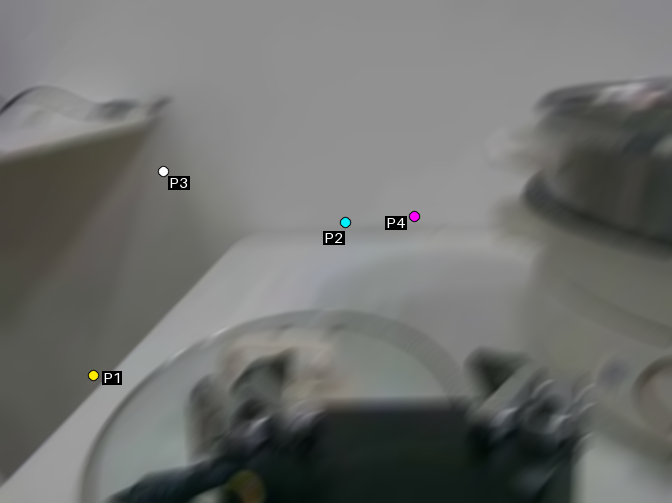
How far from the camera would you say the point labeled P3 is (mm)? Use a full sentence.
From the viewpoint of this photo, the point labeled P3 is 734 millimeters away.
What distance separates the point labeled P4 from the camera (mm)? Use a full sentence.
In this image, the depth of the point labeled P4 is roughly 693 millimeters.
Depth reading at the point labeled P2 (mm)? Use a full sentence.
The point labeled P2 sits 715 millimeters from the camera.
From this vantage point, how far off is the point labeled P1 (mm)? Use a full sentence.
The point labeled P1 lies at roughly 923 millimeters from the camera.
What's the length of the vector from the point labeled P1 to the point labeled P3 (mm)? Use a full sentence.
The distance from the point labeled P1 to the point labeled P3 is 472 millimeters.
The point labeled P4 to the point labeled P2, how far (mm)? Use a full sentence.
The point labeled P2 lies at a distance from the point labeled P4 of about 108 millimeters.
